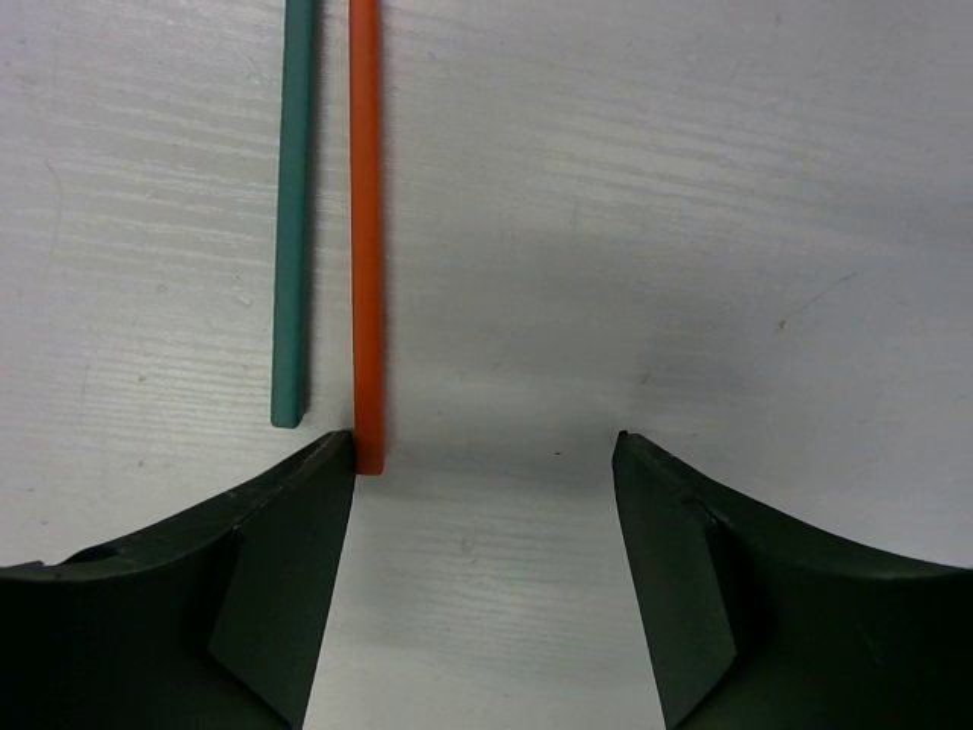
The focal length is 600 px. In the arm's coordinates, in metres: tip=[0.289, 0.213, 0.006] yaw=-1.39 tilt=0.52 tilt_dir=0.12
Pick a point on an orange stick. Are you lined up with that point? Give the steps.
Orange stick: pixel (367, 345)
Spot straight below the gripper: (481, 443)
Error right in the picture ≈ -0.026 m
Error up in the picture ≈ 0.027 m
Picture right, in the arm's axes = (cos(yaw), sin(yaw)) = (cos(-1.39), sin(-1.39)) = (0.180, -0.984)
Picture up, in the arm's axes = (-sin(yaw), cos(yaw)) = (0.984, 0.180)
Move = error right × picture right + error up × picture up = -0.026 × (0.180, -0.984) + 0.027 × (0.984, 0.180) = (0.022, 0.030) m
New position = tip + move = (0.289, 0.213) + (0.022, 0.030) = (0.311, 0.243) m
Distance to move = √(0.022² + 0.030²) = 0.037 m
Lined up (within 0.02 m)? 0.037 ≥ 0.02, so no
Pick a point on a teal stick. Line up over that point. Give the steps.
Teal stick: pixel (295, 228)
Spot straight below the gripper: (481, 443)
Error right in the picture ≈ -0.039 m
Error up in the picture ≈ 0.054 m
Picture right, in the arm's axes = (cos(yaw), sin(yaw)) = (cos(-1.39), sin(-1.39)) = (0.180, -0.984)
Picture up, in the arm's axes = (-sin(yaw), cos(yaw)) = (0.984, 0.180)
Move = error right × picture right + error up × picture up = -0.039 × (0.180, -0.984) + 0.054 × (0.984, 0.180) = (0.046, 0.048) m
New position = tip + move = (0.289, 0.213) + (0.046, 0.048) = (0.335, 0.261) m
Distance to move = √(0.046² + 0.048²) = 0.066 m
Lined up to begin with (within 0.02 m)? 0.066 ≥ 0.02, so no
